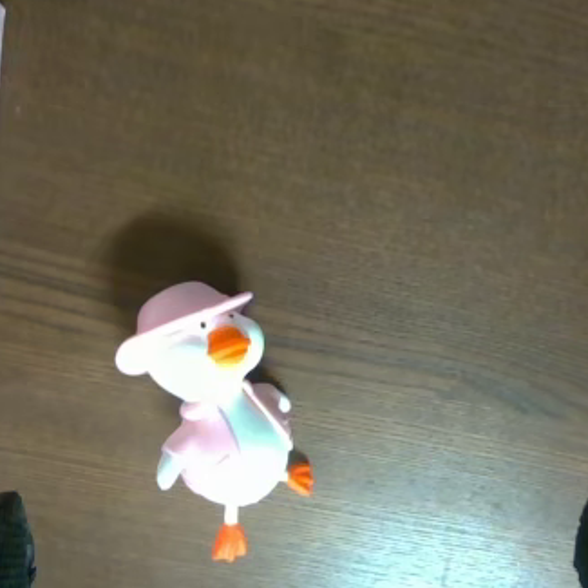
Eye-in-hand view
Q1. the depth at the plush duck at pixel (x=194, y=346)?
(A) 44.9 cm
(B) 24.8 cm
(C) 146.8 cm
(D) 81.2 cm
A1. (B)

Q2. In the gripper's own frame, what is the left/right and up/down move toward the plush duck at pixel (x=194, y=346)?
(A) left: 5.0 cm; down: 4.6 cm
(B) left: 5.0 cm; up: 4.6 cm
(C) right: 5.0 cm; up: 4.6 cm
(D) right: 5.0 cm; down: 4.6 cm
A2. (A)

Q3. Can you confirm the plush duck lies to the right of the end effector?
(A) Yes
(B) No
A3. (B)

